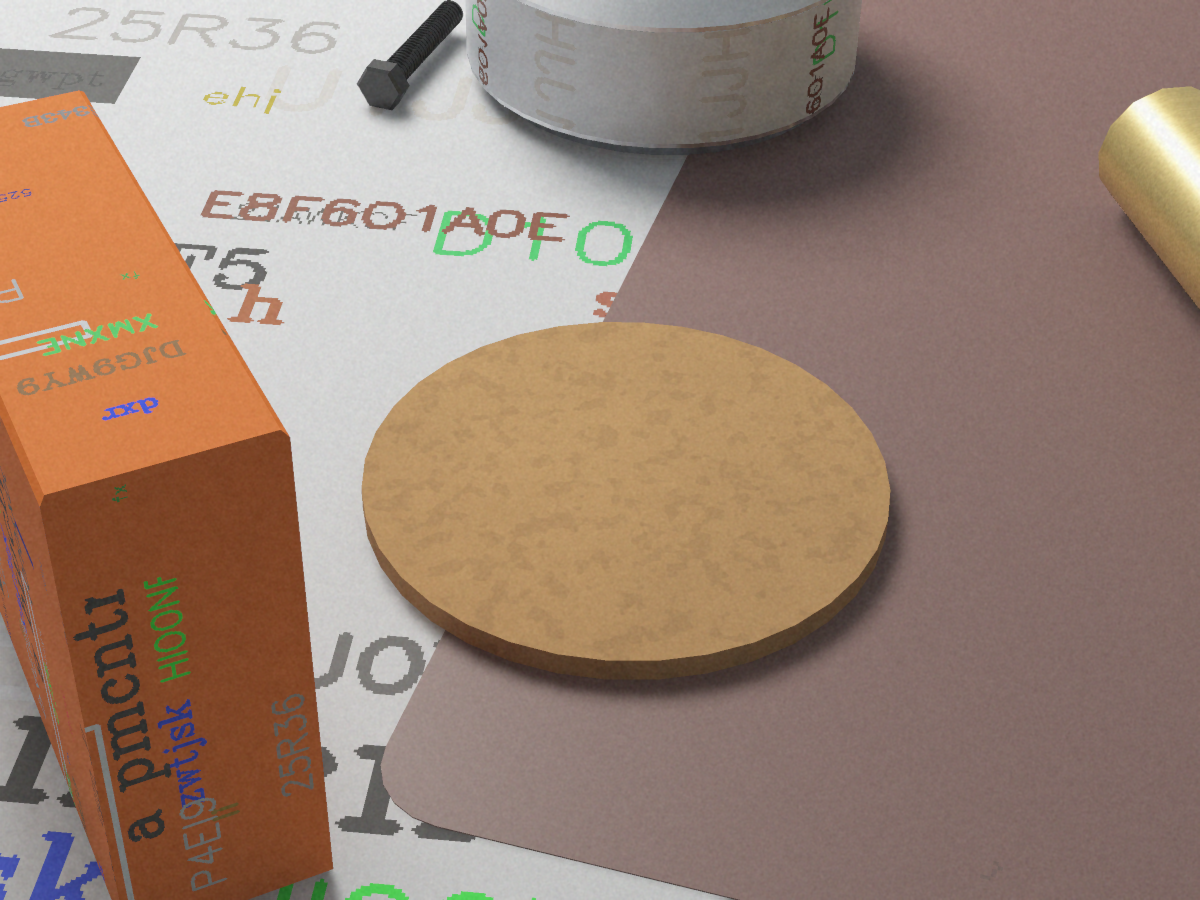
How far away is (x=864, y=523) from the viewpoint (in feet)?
1.09

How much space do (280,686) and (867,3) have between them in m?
0.28

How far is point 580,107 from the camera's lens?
420mm

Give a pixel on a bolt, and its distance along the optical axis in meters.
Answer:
(396, 71), 0.436 meters

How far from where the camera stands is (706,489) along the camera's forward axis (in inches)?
13.30

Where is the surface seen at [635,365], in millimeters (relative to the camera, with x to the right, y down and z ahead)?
(6, -15, 364)

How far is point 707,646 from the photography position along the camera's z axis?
310 millimetres

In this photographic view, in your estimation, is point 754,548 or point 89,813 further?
point 754,548

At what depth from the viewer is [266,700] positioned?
0.26 meters

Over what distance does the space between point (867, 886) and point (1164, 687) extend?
0.202ft

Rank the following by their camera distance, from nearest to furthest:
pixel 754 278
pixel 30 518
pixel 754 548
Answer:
pixel 30 518 → pixel 754 548 → pixel 754 278

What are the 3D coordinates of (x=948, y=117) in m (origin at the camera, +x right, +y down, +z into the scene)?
(0.074, -0.071, 0.441)

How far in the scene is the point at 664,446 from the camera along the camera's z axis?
34.6 cm

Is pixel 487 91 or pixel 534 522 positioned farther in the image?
pixel 487 91

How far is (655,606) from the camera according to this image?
0.32 m

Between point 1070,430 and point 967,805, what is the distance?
90 mm

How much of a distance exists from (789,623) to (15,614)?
0.371ft

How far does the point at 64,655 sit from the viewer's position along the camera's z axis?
0.24 meters
